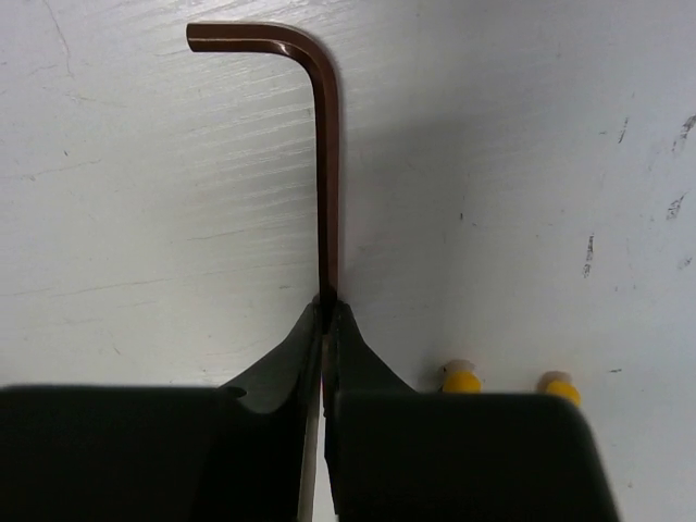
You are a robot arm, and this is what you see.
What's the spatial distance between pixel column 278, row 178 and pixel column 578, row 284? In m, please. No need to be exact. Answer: around 0.10 metres
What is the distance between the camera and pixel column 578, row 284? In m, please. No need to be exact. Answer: around 0.13 metres
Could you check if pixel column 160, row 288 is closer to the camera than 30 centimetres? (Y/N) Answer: Y
